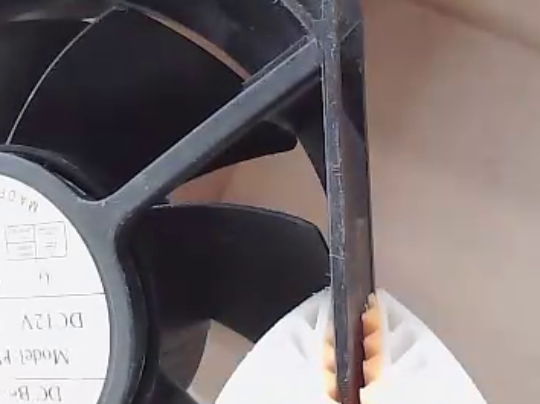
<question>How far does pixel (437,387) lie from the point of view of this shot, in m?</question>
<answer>It's 0.122 metres away.</answer>
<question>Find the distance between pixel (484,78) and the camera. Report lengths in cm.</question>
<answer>About 26.8 centimetres from the camera.</answer>
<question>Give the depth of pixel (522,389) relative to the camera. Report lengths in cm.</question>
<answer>The depth is 24.5 centimetres.</answer>
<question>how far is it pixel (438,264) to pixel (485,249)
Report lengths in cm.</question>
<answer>They're about 1.6 centimetres apart.</answer>
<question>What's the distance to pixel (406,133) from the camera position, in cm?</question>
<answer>About 27.8 centimetres from the camera.</answer>
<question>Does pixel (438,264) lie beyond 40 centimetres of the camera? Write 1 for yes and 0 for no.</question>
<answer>0</answer>
